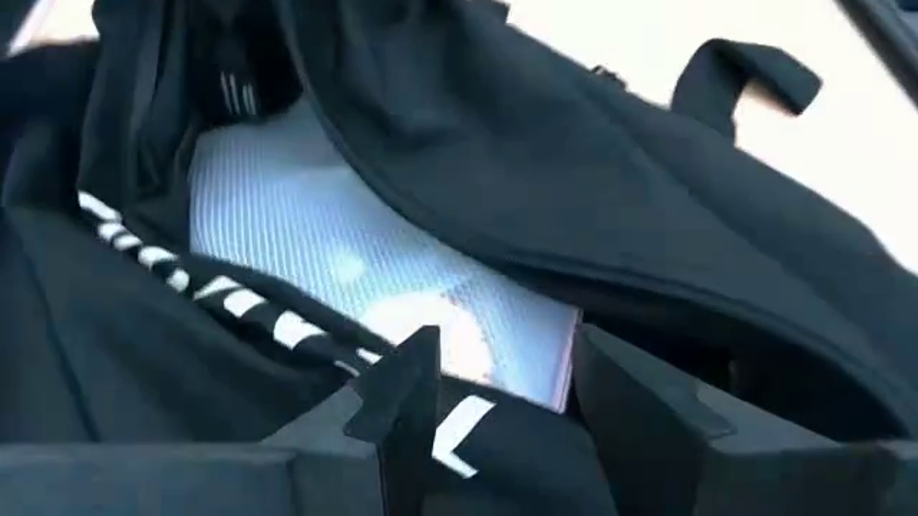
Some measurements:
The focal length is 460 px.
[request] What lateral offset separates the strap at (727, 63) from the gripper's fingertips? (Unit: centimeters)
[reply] right 20.8
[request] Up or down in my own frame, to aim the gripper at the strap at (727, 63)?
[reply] up
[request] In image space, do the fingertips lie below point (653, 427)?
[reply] no
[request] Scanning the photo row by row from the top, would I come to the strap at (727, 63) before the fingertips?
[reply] yes
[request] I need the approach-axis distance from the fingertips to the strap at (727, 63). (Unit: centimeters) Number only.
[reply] 31.4
